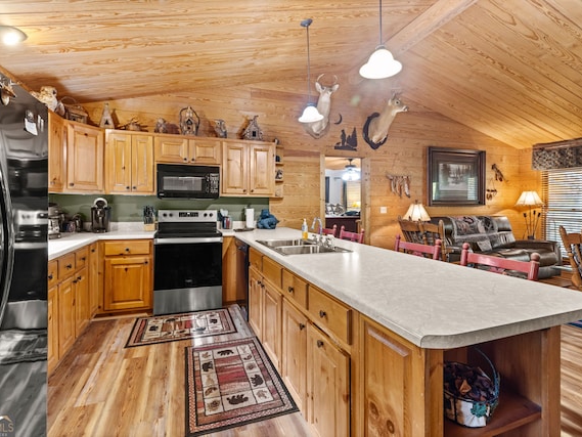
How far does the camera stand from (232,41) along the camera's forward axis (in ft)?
9.57

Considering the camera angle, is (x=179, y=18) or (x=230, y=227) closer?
(x=179, y=18)

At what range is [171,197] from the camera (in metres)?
3.55

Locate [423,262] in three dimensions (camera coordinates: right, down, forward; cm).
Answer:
(79, 26, 185)

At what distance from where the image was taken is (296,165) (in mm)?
4590

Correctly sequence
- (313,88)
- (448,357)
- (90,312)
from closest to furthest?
1. (448,357)
2. (90,312)
3. (313,88)

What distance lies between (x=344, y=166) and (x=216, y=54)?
23.3 feet

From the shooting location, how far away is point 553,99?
448 cm

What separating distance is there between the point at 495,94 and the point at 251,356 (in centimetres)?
501

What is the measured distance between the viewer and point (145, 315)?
326 cm

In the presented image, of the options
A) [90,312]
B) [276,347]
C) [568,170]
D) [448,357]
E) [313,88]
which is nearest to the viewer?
[448,357]

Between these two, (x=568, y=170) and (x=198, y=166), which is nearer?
(x=198, y=166)

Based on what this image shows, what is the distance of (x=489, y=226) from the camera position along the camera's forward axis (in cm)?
534

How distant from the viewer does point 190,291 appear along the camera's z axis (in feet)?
11.0

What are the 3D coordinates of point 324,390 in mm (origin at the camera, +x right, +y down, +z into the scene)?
(148, 767, 1362)

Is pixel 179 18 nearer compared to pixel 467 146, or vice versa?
pixel 179 18

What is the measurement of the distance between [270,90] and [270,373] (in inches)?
147

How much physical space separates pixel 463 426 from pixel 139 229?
3.77 m

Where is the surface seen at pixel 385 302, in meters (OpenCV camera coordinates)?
(0.32, 0.29, 1.06)

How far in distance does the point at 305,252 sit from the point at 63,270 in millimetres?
1876

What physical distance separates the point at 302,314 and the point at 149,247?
2289 millimetres

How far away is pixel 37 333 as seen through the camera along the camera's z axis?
124cm

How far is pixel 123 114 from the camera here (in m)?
3.72
